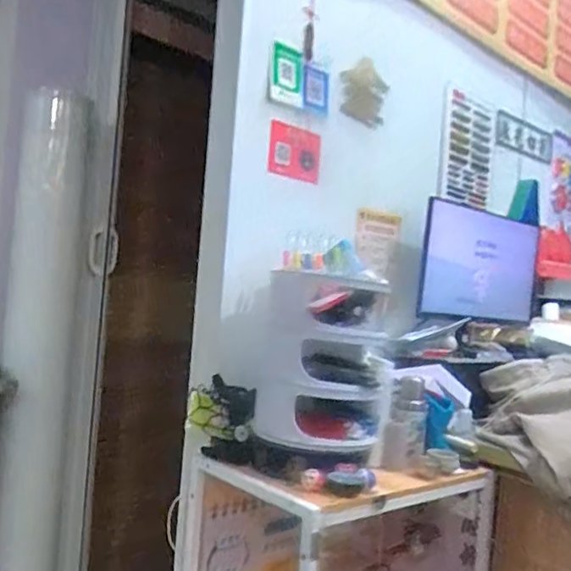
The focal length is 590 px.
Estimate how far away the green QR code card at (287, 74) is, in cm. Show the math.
Edge pixels: (285, 43), (285, 104)
Actual size ≈ 13.8 cm
Size in the image = 104 - 43 = 61 px
Depth = focal length * actual size / size in the image = 590 * 13.8 / 61 = 133.5 cm
